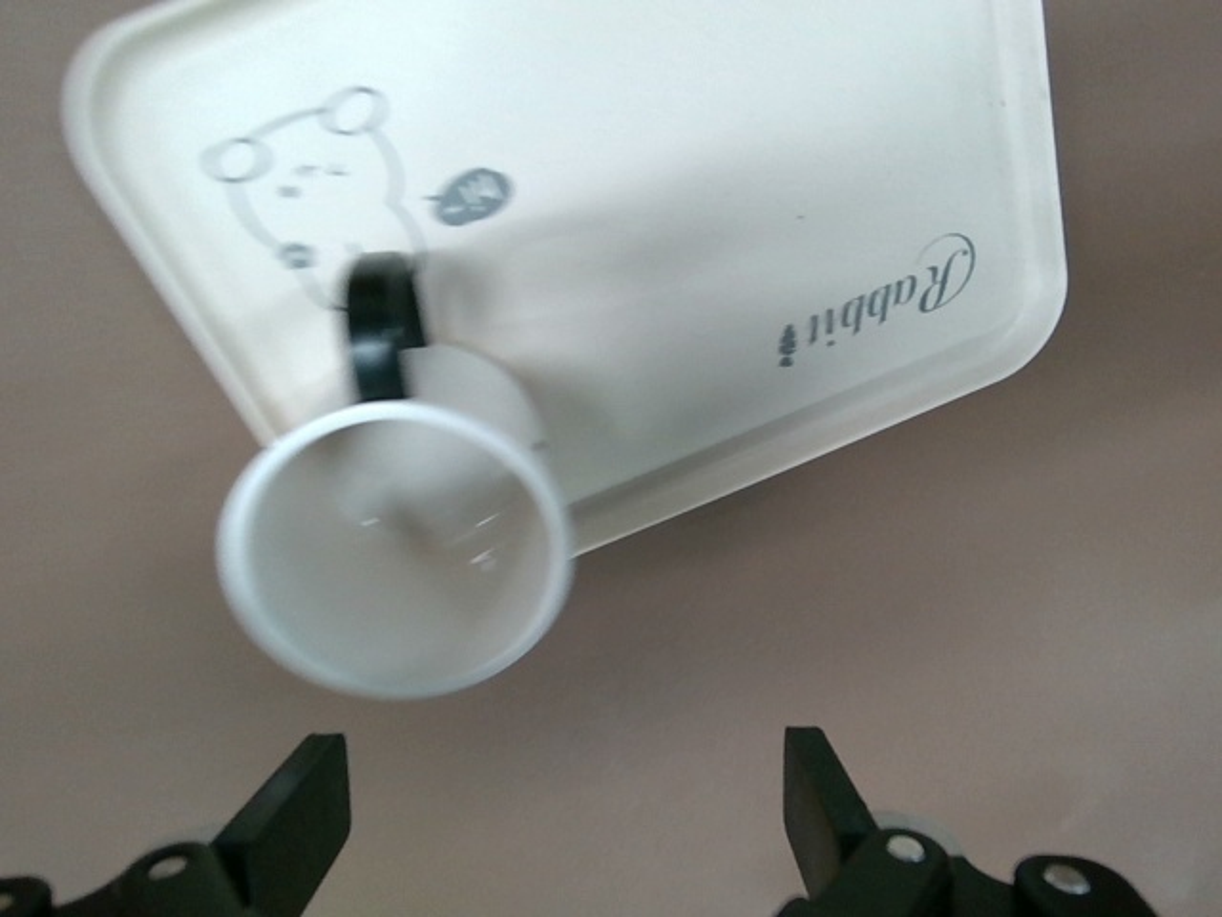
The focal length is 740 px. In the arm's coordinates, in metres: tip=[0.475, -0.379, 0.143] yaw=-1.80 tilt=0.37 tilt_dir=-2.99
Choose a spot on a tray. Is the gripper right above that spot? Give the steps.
Tray: at (749, 234)
Spot straight below the gripper: (550, 587)
Gap right in the image ≈ 0.084 m
Gap up in the image ≈ 0.087 m
Image right, in the arm's axes = (cos(yaw), sin(yaw)) = (cos(-1.80), sin(-1.80)) = (-0.227, -0.974)
Image up, in the arm's axes = (-sin(yaw), cos(yaw)) = (0.974, -0.227)
Move = gap right × image right + gap up × image up = 0.084 × (-0.227, -0.974) + 0.087 × (0.974, -0.227) = (0.066, -0.102) m
New position = tip + move = (0.475, -0.379) + (0.066, -0.102) = (0.541, -0.481) m
Length of the move = √(0.066² + (-0.102)²) = 0.121 m
Lined up (within 0.02 m)? 0.121 ≥ 0.02, so no
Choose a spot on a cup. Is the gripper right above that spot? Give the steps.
Cup: at (396, 543)
Spot straight below the gripper: (550, 587)
Gap right in the image ≈ -0.055 m
Gap up in the image ≈ -0.018 m (measured in the arm's xy plane; from this camera angle, the point appears above the landing spot)
Image right, in the arm's axes = (cos(yaw), sin(yaw)) = (cos(-1.80), sin(-1.80)) = (-0.227, -0.974)
Image up, in the arm's axes = (-sin(yaw), cos(yaw)) = (0.974, -0.227)
Move = gap right × image right + gap up × image up = -0.055 × (-0.227, -0.974) + (-0.018) × (0.974, -0.227) = (-0.005, 0.058) m
New position = tip + move = (0.475, -0.379) + (-0.005, 0.058) = (0.470, -0.321) m
Length of the move = √((-0.005)² + 0.058²) = 0.058 m
Lined up (within 0.02 m)? 0.058 ≥ 0.02, so no
